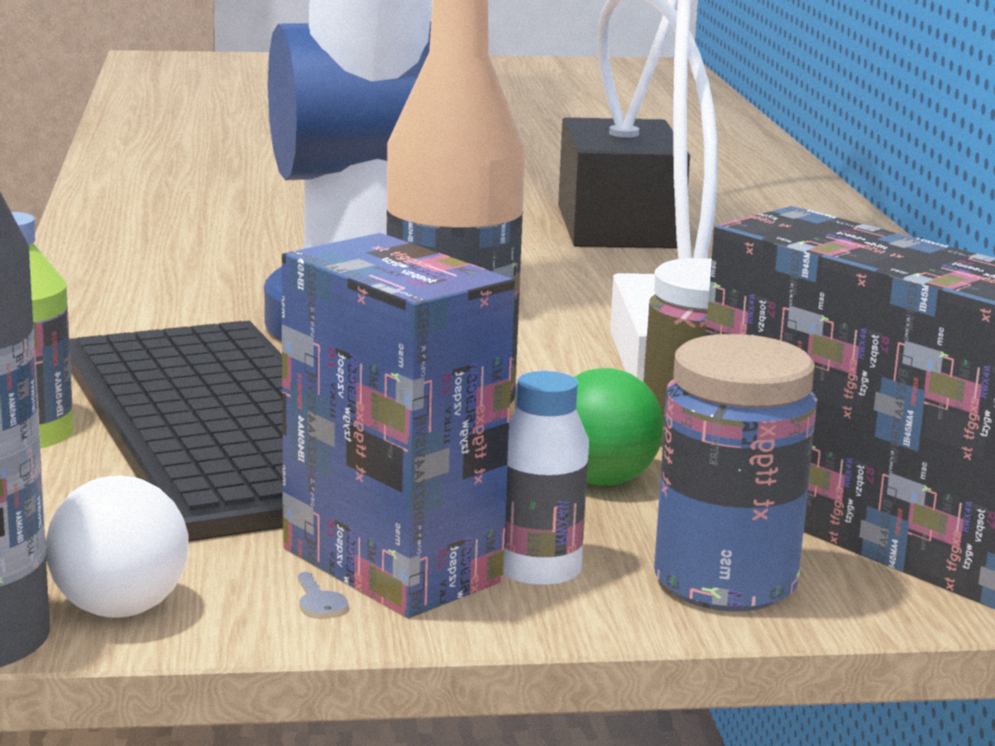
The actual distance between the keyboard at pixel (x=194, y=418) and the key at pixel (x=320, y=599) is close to 218 mm.
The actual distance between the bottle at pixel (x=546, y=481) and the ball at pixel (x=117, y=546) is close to 210 mm.
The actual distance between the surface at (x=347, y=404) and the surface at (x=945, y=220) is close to 757 mm.
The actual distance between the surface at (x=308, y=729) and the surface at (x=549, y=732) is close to 292 mm.
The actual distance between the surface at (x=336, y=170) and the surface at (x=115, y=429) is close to 249 mm.
